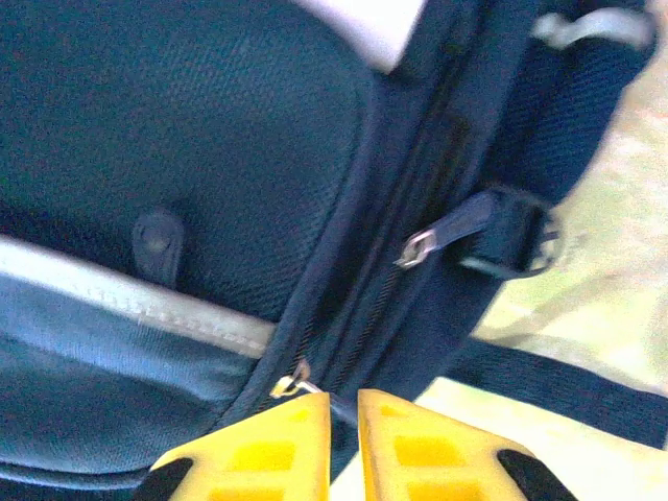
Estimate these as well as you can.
**Give me the depth of the point at (138,127).
[A] 8 inches
[B] 4 inches**
B

**Give me the depth of the point at (437,282).
[A] 6 inches
[B] 13 inches**
A

**Give me the depth of the bag seen at (208,125).
[A] 5 inches
[B] 9 inches**
A

